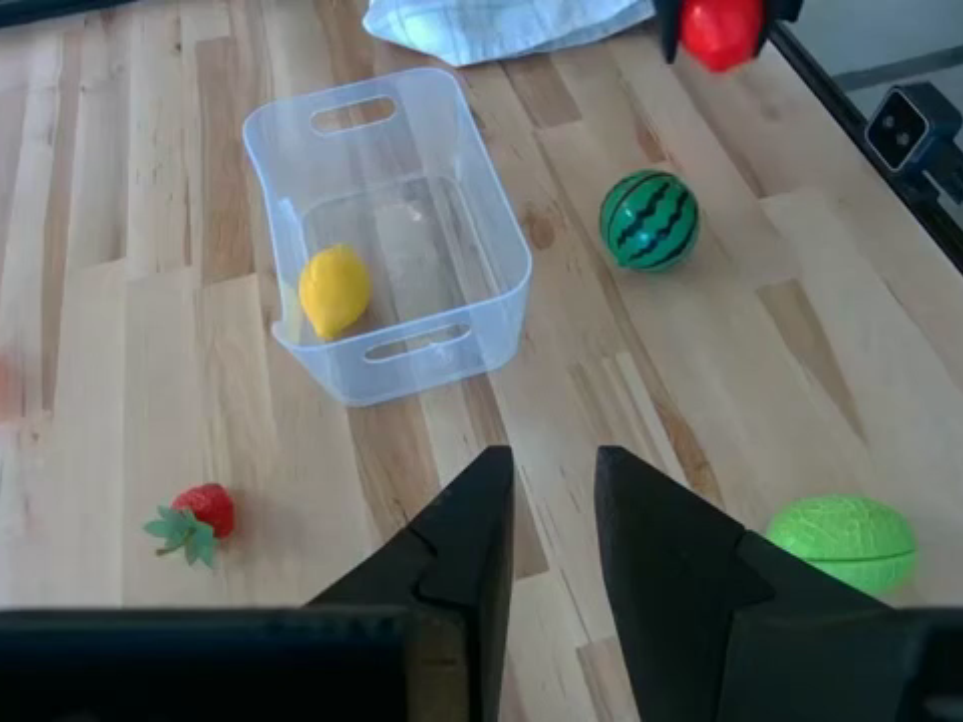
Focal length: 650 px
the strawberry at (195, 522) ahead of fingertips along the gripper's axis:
18.7 centimetres
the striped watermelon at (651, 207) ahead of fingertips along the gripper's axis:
30.8 centimetres
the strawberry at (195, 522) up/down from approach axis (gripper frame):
13.2 centimetres down
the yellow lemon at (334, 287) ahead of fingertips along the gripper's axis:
28.9 centimetres
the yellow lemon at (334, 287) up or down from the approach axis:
down
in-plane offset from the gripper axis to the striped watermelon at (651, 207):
7.6 centimetres to the right / 1.3 centimetres up
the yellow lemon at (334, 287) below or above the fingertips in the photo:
above
